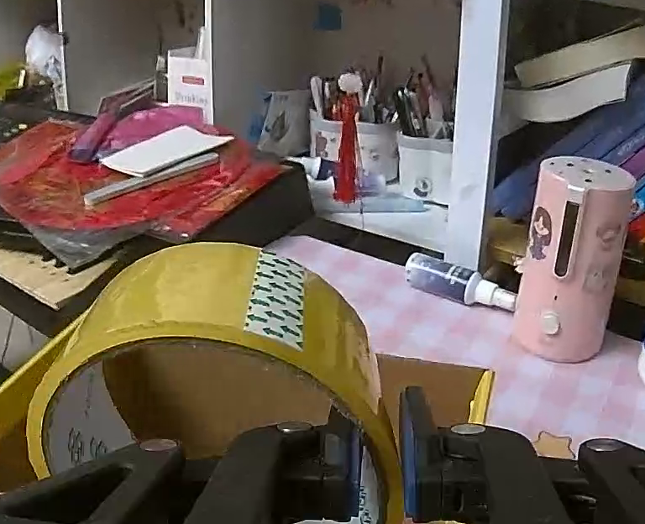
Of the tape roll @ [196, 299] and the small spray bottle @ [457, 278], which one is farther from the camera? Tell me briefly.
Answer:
The small spray bottle sits farther back.
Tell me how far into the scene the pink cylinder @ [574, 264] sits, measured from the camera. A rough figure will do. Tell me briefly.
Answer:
It's 46 centimetres away.
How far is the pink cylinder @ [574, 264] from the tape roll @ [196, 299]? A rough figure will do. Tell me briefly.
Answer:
The distance is about 41 centimetres.
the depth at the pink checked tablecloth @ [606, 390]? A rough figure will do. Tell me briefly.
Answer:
Roughly 47 centimetres.
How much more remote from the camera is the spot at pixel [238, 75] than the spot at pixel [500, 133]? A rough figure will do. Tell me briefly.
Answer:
Close to 27 centimetres.
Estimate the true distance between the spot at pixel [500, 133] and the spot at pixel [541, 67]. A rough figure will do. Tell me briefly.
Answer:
8 centimetres or so.
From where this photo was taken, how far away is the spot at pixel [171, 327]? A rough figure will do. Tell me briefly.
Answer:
11 centimetres, roughly.
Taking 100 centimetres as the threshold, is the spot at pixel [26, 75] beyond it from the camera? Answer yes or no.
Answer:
Yes
